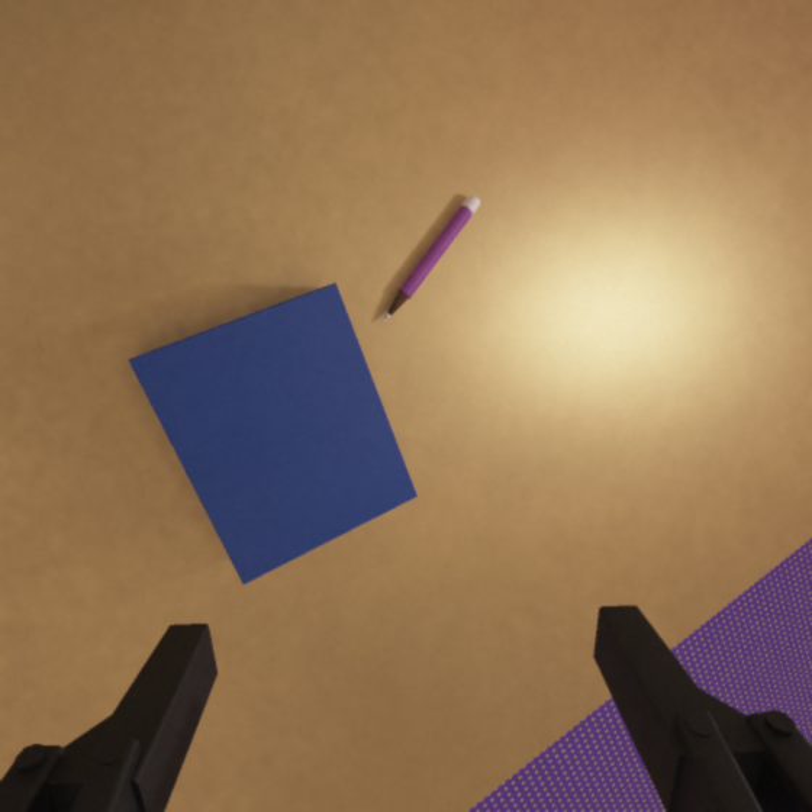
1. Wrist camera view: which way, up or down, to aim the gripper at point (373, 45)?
up
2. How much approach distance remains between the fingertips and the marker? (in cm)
33.7 centimetres
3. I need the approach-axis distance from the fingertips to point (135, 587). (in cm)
22.8 centimetres
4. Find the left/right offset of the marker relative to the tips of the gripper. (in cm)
3.2 centimetres right
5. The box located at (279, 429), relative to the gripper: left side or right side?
left
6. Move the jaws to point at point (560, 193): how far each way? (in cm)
15.0 centimetres right, then 12.3 centimetres up
